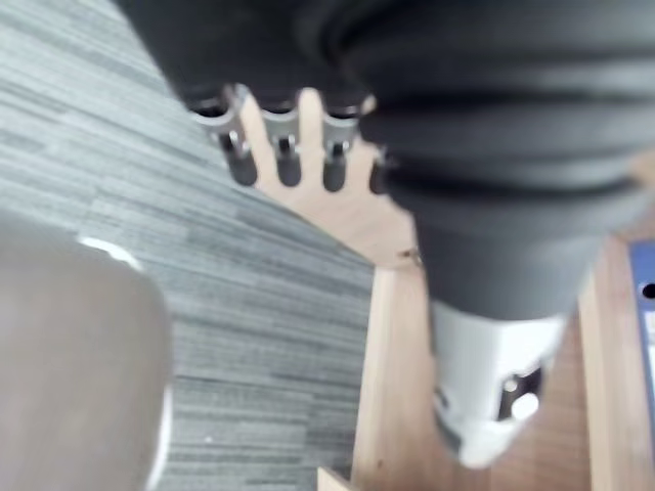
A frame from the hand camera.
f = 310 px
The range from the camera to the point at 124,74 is 60.3 cm.
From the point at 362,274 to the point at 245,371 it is 34.6 cm.
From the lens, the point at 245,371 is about 58.6 cm away.
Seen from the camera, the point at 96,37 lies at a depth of 59.4 cm.
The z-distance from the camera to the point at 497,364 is 6.1 cm.
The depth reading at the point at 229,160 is 14.5 cm.
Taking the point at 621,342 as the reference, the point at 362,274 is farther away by 37.8 cm.
